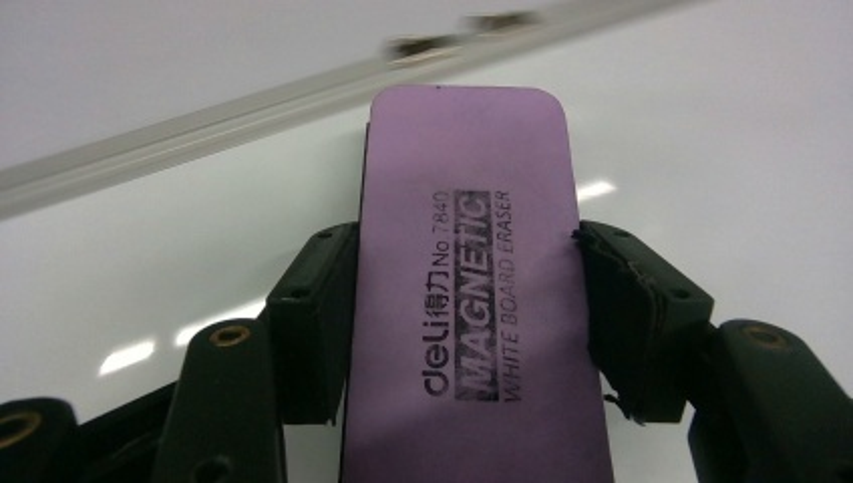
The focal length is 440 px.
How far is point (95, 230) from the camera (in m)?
0.130
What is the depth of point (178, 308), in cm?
12.2
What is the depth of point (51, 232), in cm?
13.0
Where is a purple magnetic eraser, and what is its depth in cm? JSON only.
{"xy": [475, 407], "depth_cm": 7.7}
